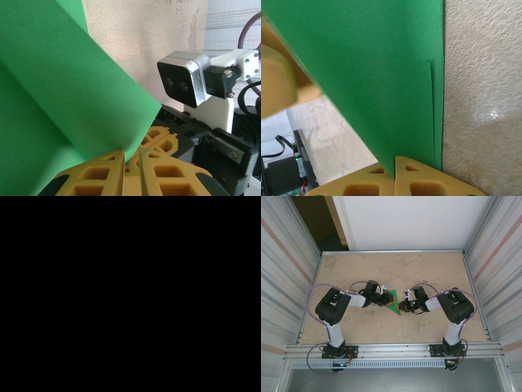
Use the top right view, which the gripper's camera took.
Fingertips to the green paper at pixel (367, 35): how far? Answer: ~5.5cm.
